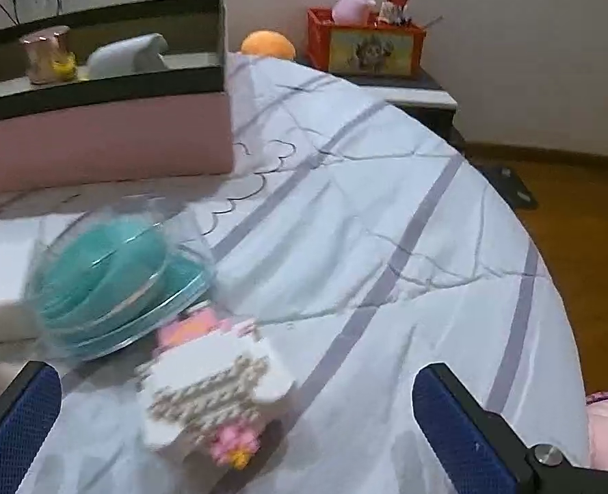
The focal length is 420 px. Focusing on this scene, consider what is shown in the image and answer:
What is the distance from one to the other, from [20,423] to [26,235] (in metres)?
0.132

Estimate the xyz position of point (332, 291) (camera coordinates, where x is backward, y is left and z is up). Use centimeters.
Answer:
(-15.9, -1.1, -1.7)

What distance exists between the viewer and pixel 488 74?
1.404 metres

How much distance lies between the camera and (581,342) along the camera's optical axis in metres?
0.996

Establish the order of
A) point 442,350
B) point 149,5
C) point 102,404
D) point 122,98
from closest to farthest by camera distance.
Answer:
1. point 102,404
2. point 442,350
3. point 122,98
4. point 149,5

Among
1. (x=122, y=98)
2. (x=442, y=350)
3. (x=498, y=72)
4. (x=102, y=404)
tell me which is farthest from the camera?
(x=498, y=72)

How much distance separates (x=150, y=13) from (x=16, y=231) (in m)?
0.270

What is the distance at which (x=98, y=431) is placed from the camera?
4.38 inches

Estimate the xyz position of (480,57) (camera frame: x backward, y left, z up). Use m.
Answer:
(-1.353, -0.677, 0.683)

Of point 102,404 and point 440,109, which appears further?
point 440,109

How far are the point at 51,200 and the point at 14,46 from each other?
26.9cm

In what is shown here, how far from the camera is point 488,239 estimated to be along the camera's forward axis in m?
0.189

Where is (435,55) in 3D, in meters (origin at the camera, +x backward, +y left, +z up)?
(-1.336, -0.489, 0.667)

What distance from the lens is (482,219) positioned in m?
0.199

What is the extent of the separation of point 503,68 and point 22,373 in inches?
67.47

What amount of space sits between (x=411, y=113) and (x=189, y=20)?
2.774 ft

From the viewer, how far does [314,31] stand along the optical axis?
1.101m

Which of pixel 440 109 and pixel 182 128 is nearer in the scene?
pixel 182 128

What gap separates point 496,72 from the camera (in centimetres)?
139.7

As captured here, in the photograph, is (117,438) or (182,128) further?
(182,128)

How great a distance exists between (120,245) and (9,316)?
53mm

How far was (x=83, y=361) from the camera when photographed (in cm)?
12.9

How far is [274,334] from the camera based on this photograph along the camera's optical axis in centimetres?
14.4
